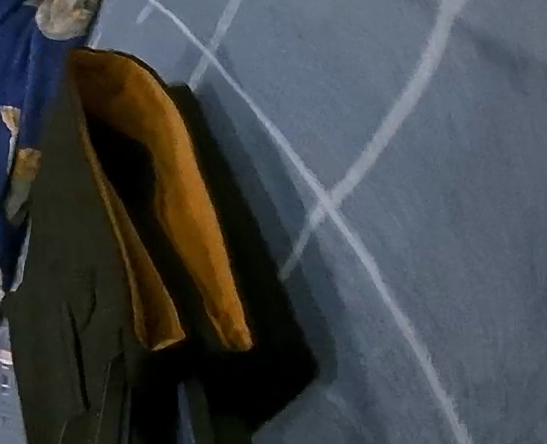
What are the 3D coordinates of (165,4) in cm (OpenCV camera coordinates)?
(-6.4, -14.8, 28.0)

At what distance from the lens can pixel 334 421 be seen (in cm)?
12.0

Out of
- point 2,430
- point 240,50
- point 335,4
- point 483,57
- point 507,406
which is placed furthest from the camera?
point 2,430

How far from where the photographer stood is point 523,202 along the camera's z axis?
0.093 metres

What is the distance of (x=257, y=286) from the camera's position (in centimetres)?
14.5

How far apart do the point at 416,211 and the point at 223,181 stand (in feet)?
0.309

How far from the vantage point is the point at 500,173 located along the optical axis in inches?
3.90

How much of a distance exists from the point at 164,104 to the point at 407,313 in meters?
0.129

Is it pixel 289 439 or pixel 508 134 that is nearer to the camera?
pixel 508 134

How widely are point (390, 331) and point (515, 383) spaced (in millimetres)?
38

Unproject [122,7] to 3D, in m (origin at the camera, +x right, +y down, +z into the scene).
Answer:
(-0.124, -0.196, 0.365)

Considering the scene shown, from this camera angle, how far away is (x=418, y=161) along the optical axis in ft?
0.390

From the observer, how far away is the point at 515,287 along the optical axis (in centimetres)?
9.1

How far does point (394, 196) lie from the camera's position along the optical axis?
0.123m

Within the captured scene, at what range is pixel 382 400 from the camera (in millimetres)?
111

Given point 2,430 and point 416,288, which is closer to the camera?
point 416,288

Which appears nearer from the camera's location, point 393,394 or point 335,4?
point 393,394

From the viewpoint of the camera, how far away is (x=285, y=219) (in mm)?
156

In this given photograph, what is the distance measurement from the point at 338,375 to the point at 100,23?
427 mm

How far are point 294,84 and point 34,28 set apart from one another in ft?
1.366

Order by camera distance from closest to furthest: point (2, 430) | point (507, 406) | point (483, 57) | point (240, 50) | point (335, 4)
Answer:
point (507, 406)
point (483, 57)
point (335, 4)
point (240, 50)
point (2, 430)

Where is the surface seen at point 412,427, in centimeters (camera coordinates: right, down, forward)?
(3.7, 4.8, 10.2)
